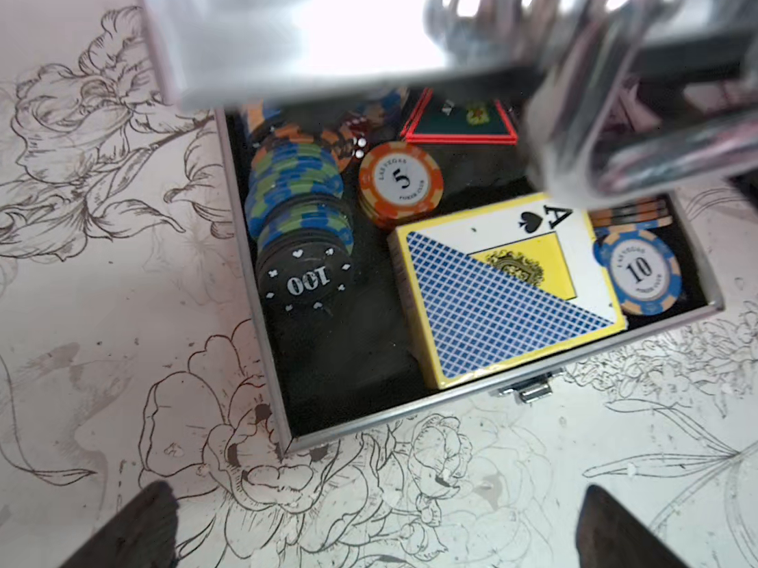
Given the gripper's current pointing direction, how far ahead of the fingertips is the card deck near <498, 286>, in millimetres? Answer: 105 millimetres more.
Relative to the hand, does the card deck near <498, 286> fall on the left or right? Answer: The card deck near <498, 286>? right.
